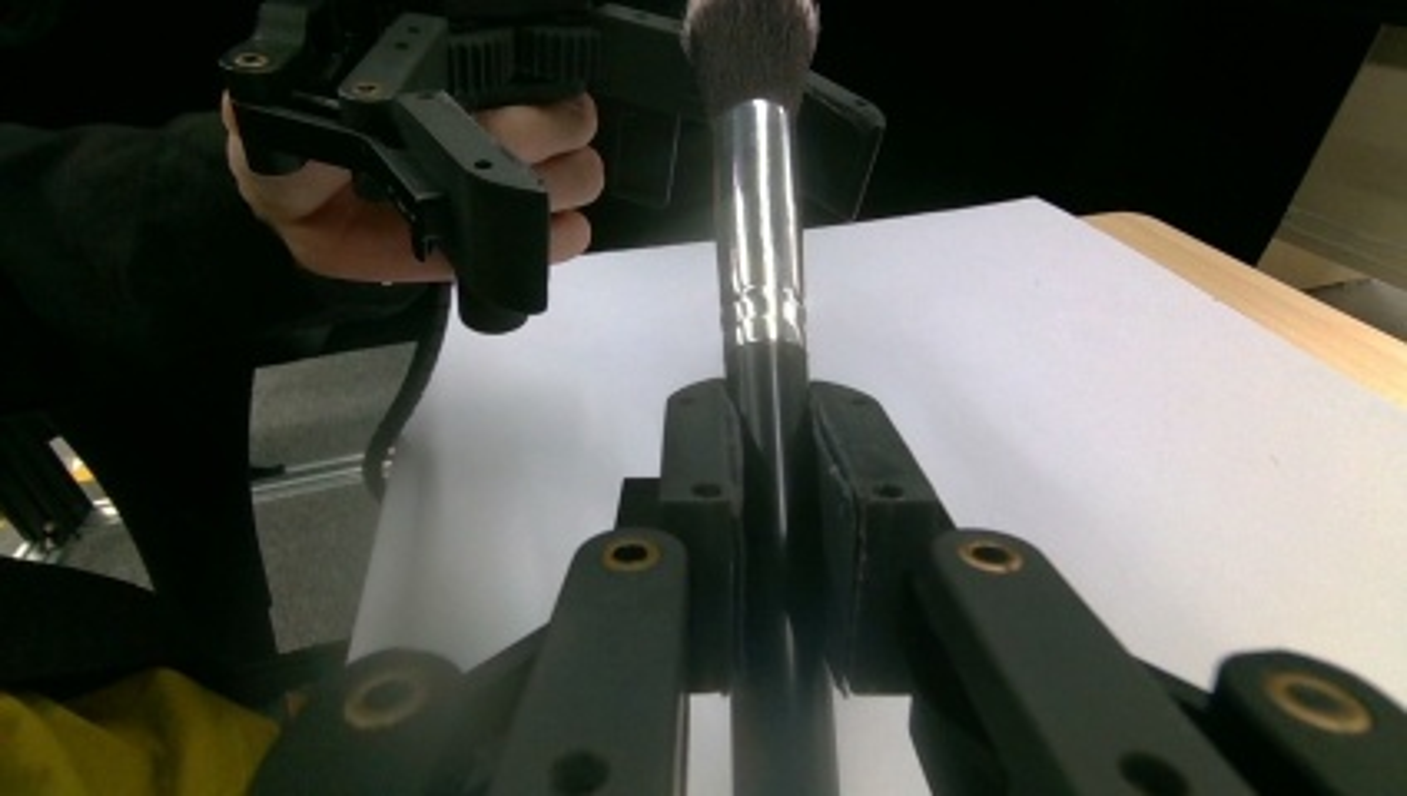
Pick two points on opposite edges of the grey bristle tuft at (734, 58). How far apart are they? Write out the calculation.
Physical span ≈ 1.9 cm
Edge pixels: (691, 58), (811, 58)
Span in pixels = 811 - 691 = 120 px
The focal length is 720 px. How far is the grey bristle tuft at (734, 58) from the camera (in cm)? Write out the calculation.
Depth = focal length * physical span / span in pixels = 720 * 1.9 / 120 = 11.4 cm
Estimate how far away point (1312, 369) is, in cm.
38.7
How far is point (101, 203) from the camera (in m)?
0.273
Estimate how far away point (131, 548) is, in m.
1.285
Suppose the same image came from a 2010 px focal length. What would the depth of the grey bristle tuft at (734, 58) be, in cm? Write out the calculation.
Depth = focal length * physical span / span in pixels = 2010 * 1.9 / 120 = 31.8 cm
